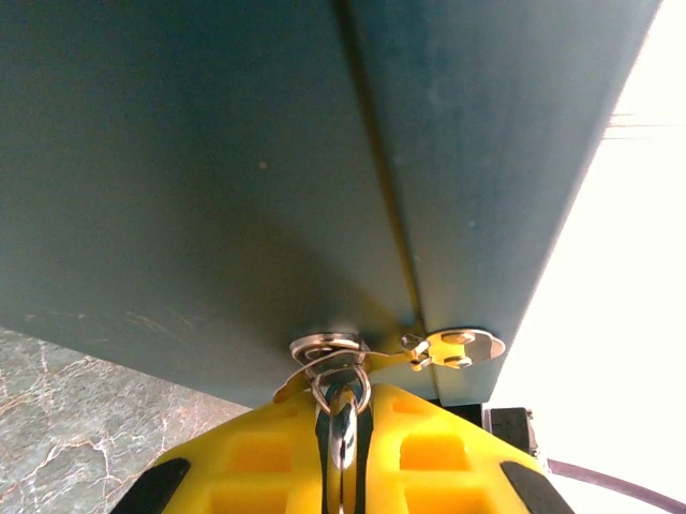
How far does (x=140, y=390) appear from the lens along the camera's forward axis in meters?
0.147

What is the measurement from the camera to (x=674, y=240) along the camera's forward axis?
565mm

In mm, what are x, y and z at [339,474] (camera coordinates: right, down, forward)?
(0, 33, 64)

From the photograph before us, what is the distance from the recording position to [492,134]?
1.63 inches

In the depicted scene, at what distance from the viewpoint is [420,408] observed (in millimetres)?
81

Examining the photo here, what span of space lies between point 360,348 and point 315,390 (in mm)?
11

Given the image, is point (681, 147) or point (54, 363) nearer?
point (54, 363)

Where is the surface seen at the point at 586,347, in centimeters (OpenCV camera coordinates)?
(33.6, 12.1, 56.4)

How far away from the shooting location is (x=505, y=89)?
38 millimetres

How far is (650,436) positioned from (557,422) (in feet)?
0.328

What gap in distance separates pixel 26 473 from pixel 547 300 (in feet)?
2.037

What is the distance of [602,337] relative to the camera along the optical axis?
560mm

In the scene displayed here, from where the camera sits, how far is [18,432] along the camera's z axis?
0.364 ft

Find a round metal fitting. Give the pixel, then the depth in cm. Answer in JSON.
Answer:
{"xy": [326, 346], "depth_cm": 7.9}

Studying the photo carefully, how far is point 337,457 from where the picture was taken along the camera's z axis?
0.212 feet

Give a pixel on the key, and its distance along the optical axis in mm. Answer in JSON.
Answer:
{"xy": [341, 431], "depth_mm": 67}

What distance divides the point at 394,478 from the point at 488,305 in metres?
0.031

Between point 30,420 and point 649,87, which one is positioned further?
point 649,87

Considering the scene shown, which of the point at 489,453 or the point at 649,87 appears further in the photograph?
the point at 649,87
